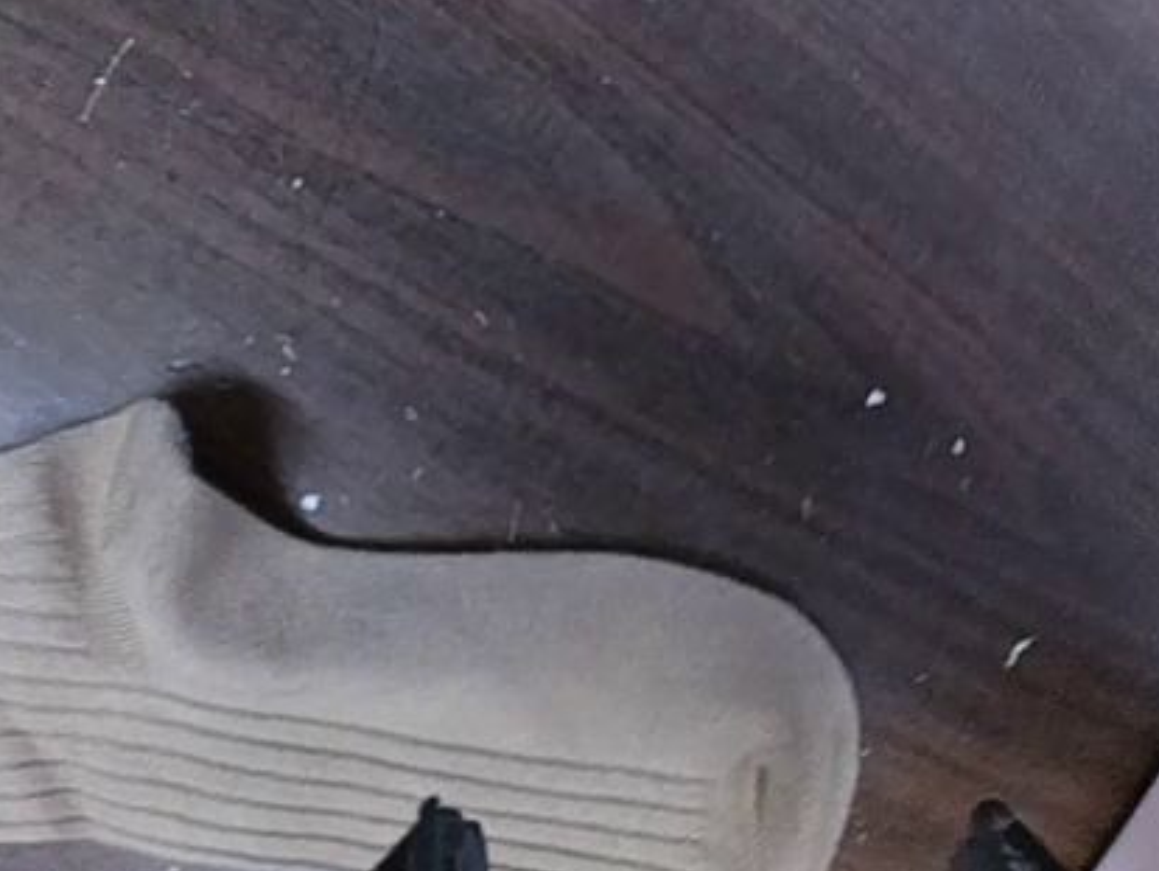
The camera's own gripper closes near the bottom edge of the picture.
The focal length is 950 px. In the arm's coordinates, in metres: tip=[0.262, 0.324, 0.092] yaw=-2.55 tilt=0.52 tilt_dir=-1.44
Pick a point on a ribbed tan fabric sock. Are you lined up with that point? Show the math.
Ribbed tan fabric sock: pixel (54, 639)
Going straight down, the gripper lands at: (610, 664)
Error right in the picture ≈ -0.109 m
Error up in the picture ≈ 0.005 m
Picture right, in the arm's axes = (cos(yaw), sin(yaw)) = (cos(-2.55), sin(-2.55)) = (-0.830, -0.558)
Picture up, in the arm's axes = (-sin(yaw), cos(yaw)) = (0.558, -0.830)
Move = error right × picture right + error up × picture up = -0.109 × (-0.830, -0.558) + 0.005 × (0.558, -0.830) = (0.093, 0.057) m
Goal = tip + move = (0.262, 0.324) + (0.093, 0.057) = (0.355, 0.381) m
Distance to move = √(0.093² + 0.057²) = 0.109 m
Lined up (within 0.02 m)? 0.109 ≥ 0.02, so no
